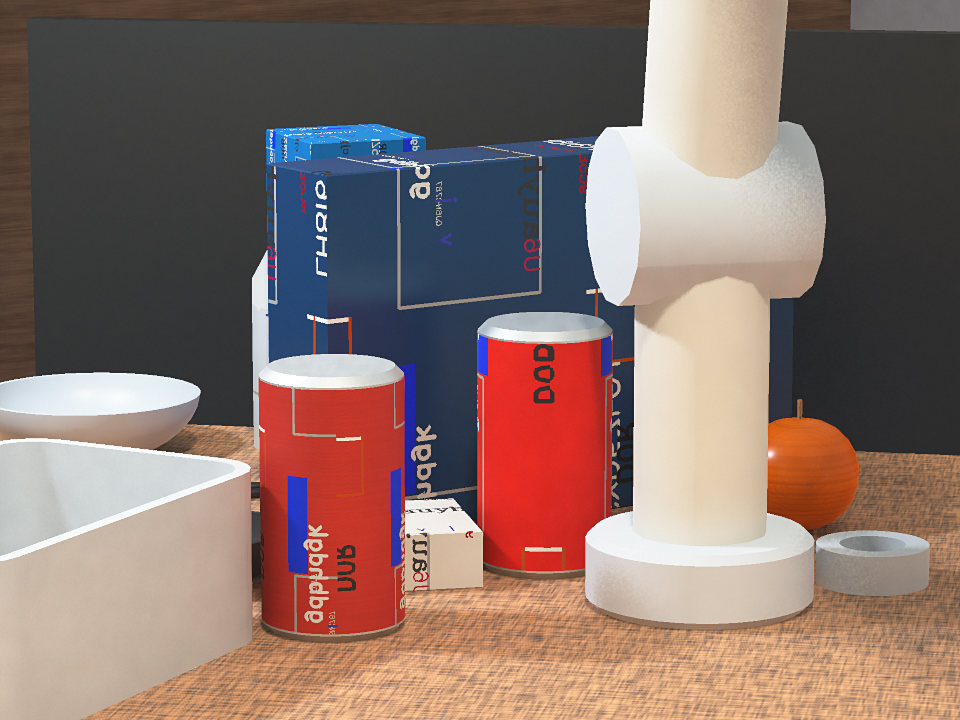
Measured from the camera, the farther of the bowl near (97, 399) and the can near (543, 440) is the bowl.
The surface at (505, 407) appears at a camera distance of 1.61 m.
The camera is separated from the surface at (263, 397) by 1.50 m.
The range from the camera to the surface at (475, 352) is 1.70 m.
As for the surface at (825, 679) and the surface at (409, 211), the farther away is the surface at (409, 211).
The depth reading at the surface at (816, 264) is 1.52 m.
